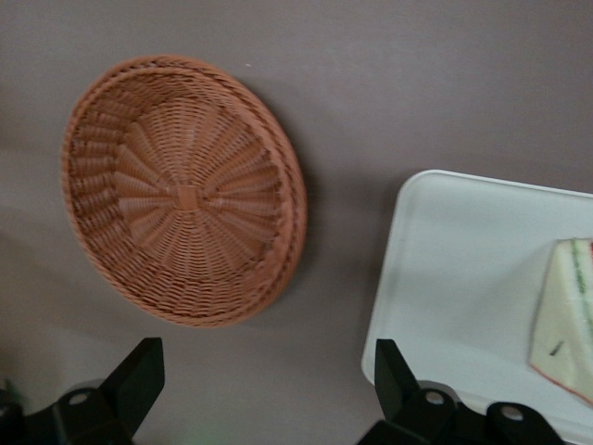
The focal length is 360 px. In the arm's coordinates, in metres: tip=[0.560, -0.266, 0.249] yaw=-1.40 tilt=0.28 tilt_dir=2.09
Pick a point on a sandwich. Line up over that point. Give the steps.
Sandwich: pixel (567, 316)
Spot straight below the gripper: (346, 218)
Error right in the picture ≈ 0.211 m
Error up in the picture ≈ -0.074 m
Picture right, in the arm's axes = (cos(yaw), sin(yaw)) = (cos(-1.40), sin(-1.40)) = (0.170, -0.985)
Picture up, in the arm's axes = (-sin(yaw), cos(yaw)) = (0.985, 0.170)
Move = error right × picture right + error up × picture up = 0.211 × (0.170, -0.985) + (-0.074) × (0.985, 0.170) = (-0.037, -0.220) m
New position = tip + move = (0.560, -0.266) + (-0.037, -0.220) = (0.523, -0.486) m
Distance to move = √((-0.037)² + (-0.220)²) = 0.223 m
Lined up already (within 0.02 m)? 0.223 ≥ 0.02, so no
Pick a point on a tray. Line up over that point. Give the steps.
Tray: pixel (445, 269)
Spot straight below the gripper: (346, 218)
Error right in the picture ≈ 0.107 m
Error up in the picture ≈ -0.050 m
Picture right, in the arm's axes = (cos(yaw), sin(yaw)) = (cos(-1.40), sin(-1.40)) = (0.170, -0.985)
Picture up, in the arm's axes = (-sin(yaw), cos(yaw)) = (0.985, 0.170)
Move = error right × picture right + error up × picture up = 0.107 × (0.170, -0.985) + (-0.050) × (0.985, 0.170) = (-0.031, -0.114) m
New position = tip + move = (0.560, -0.266) + (-0.031, -0.114) = (0.529, -0.380) m
Distance to move = √((-0.031)² + (-0.114)²) = 0.118 m
Lined up already (within 0.02 m)? 0.118 ≥ 0.02, so no
